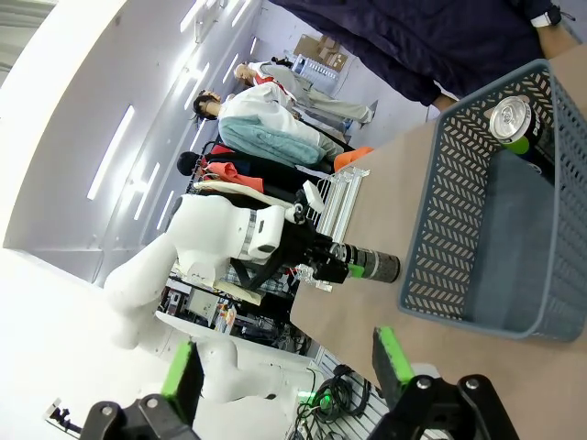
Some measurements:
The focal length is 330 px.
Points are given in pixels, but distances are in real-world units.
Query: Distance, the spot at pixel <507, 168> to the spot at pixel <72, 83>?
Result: 116.8 inches
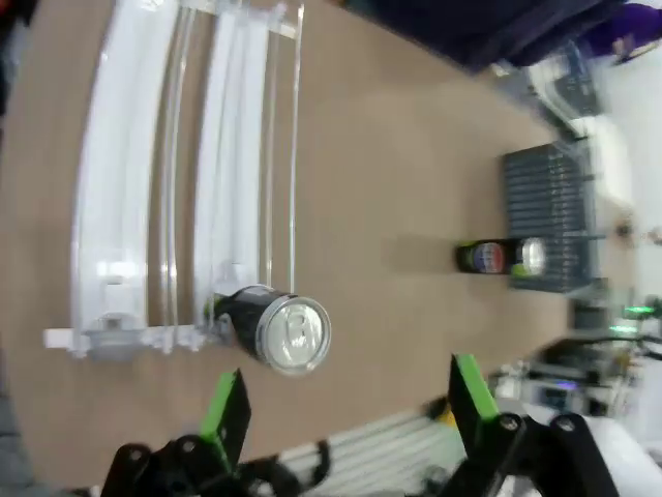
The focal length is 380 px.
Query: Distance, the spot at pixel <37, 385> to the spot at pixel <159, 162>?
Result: 9.9 inches
